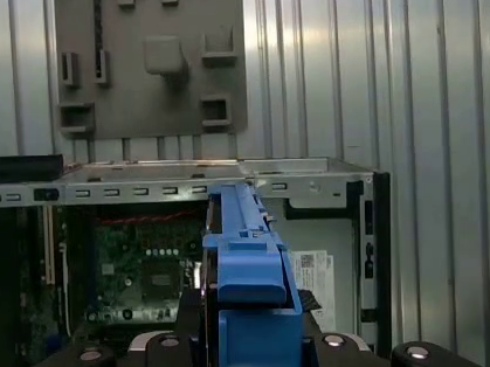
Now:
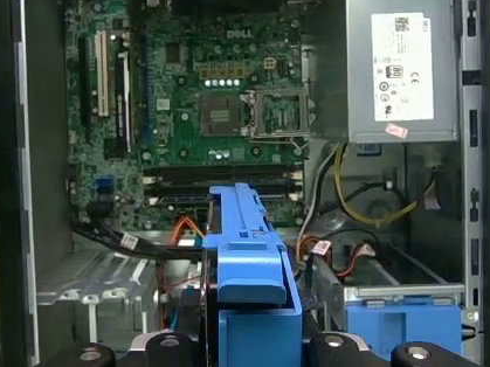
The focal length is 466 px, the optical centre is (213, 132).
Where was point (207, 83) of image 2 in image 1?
[148, 252]
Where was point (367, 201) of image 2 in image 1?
hidden
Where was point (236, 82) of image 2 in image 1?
[175, 251]
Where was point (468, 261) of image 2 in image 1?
out of view
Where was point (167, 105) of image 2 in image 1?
[112, 270]
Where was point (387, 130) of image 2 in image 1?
hidden
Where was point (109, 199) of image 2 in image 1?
hidden
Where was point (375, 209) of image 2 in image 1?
hidden
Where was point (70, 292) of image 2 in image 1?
out of view
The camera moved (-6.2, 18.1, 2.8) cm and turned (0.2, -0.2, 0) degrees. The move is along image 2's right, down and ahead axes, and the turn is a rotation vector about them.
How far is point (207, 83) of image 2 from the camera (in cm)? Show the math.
In image 1: (148, 252)
Lens distortion: small
With the camera's turn undone = (148, 252) rotated by (-0.2, 0.2, 0) degrees = (150, 254)
Disparity in y = 254 - 83 = 171 px
Pixels from centre = 254 - 132 = 122 px
Depth = (focal length × move down - pixels from centre × move ahead) / disparity = (466 × 18.1 - 122 × 2.8) / 171 = (8434.6 - 341.6) / 171 = 8093 / 171 = 47.3 cm
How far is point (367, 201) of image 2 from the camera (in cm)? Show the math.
In image 1: hidden, so can't triangulate
Depth ≈ 48.7 cm
